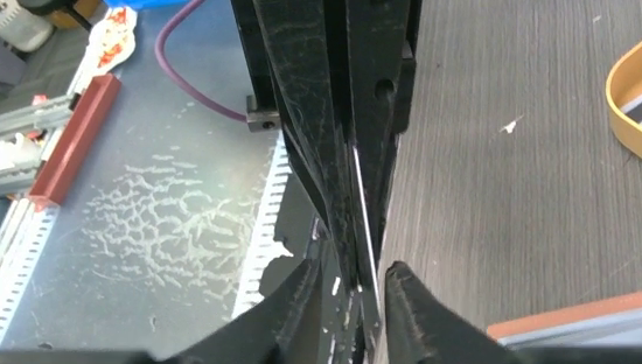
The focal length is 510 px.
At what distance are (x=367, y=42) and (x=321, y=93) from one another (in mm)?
24

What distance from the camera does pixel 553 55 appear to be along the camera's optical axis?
0.422m

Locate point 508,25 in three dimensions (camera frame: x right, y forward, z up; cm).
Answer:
(17.5, 46.3, 14.6)

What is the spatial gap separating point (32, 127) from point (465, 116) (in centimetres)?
67.1

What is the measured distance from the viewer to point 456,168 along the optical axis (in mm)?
414

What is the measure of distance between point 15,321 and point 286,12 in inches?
23.65

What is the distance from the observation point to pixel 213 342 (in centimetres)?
8.7

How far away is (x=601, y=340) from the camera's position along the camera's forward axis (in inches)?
11.13

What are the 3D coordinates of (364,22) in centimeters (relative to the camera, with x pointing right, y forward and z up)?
(1.5, 17.3, 5.4)

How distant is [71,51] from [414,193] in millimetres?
3111

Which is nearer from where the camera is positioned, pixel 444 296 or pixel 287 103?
pixel 287 103

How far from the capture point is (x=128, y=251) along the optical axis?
0.568m

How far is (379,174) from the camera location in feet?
0.640

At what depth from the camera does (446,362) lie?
72 millimetres

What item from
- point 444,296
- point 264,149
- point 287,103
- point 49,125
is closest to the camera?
point 287,103

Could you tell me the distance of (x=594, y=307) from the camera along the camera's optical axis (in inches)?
11.96

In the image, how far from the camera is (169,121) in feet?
2.147

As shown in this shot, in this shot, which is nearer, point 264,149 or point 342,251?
point 342,251

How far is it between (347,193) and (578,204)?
9.13 inches

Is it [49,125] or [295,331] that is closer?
[295,331]

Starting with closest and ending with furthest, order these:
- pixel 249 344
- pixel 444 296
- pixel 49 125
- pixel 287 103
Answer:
1. pixel 249 344
2. pixel 287 103
3. pixel 444 296
4. pixel 49 125

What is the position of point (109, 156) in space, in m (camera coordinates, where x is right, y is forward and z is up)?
(-0.275, 0.685, 0.032)

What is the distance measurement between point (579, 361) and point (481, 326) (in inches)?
13.19
